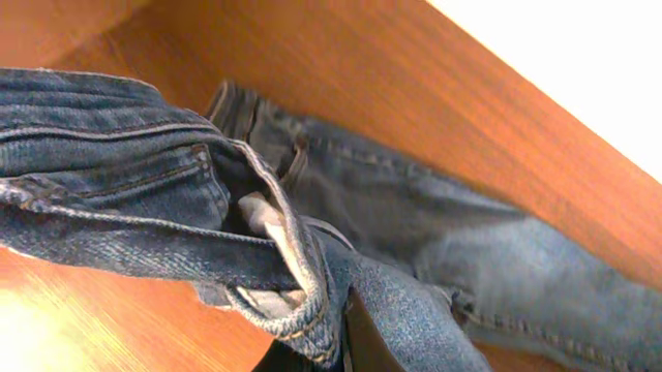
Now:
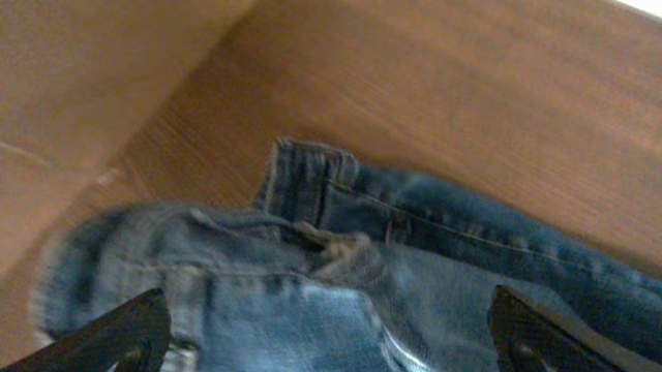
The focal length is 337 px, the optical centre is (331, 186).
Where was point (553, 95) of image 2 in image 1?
[406, 62]
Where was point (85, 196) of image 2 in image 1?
[72, 55]
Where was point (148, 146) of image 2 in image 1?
[128, 32]
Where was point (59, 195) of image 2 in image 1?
[54, 46]
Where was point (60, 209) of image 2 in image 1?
[51, 58]
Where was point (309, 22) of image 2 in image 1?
out of view
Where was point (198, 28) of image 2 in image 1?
out of view
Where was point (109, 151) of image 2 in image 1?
[97, 27]
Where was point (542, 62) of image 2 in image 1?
[404, 43]
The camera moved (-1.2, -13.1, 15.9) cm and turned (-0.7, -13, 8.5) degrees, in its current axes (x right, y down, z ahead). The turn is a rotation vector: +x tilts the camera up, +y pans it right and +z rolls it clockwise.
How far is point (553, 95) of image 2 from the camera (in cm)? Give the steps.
Same point in image 1: (406, 62)
Lens distortion: small
Without the rotation = (406, 62) rotated by (0.7, 13, -8.5) degrees = (470, 31)
Parallax in x = 470 - 553 = -83 px
Pixels from centre = 470 - 331 = 139 px
Depth = (focal length * move right - pixels from centre * move ahead) / parallax = (337 * (-1.2) - 139 * 15.9) / (-83) = (-404.4 - 2210.1) / (-83) = -2614.5 / (-83) = 31.5 cm
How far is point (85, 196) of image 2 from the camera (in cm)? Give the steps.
Same point in image 1: (72, 55)
Lens distortion: small
Without the rotation = (72, 55) rotated by (0.7, 13, -8.5) degrees = (162, 98)
Parallax in y = 98 - 196 = -98 px
Pixels from centre = 98 - 186 = -88 px
Depth = (focal length * move down - pixels from centre * move ahead) / parallax = (337 * (-13.1) - (-88) * 15.9) / (-98) = (-4414.7 - (-1399.2)) / (-98) = -3015.5 / (-98) = 30.8 cm
